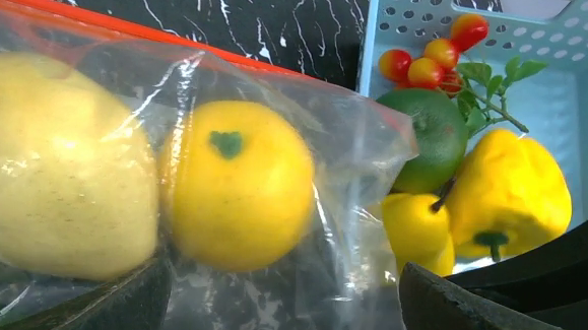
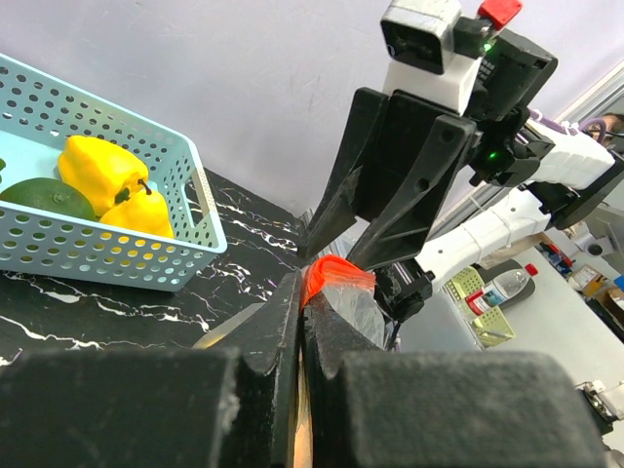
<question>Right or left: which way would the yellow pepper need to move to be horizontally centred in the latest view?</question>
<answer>Right</answer>
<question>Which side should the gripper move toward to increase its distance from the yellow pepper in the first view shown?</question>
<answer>Left</answer>
